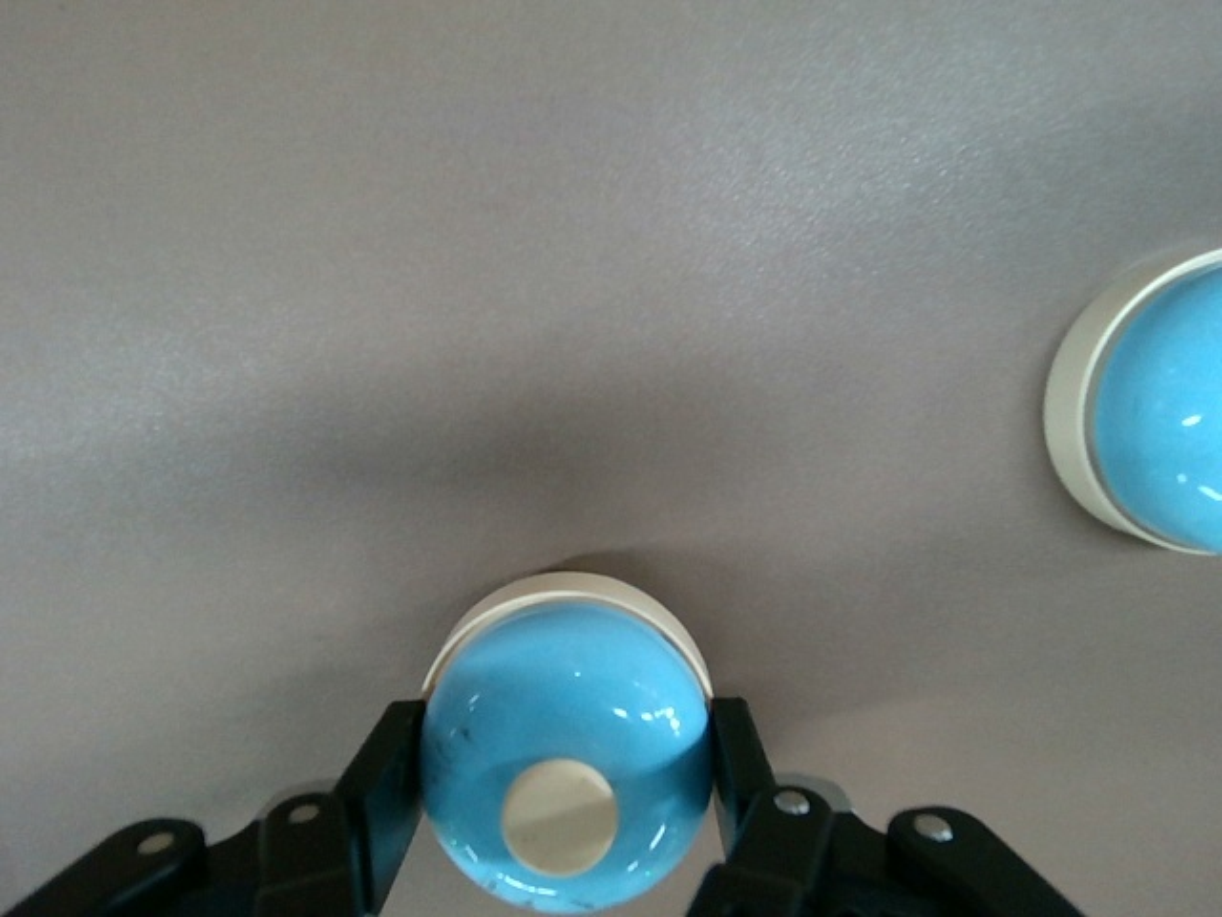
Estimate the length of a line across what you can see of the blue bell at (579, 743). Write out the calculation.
True size ≈ 5.2 cm
Edges: (421, 743), (709, 743)
Apparent size = 709 - 421 = 288 px
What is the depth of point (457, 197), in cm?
15.7
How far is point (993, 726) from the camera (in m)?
0.17
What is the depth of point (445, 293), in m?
0.16
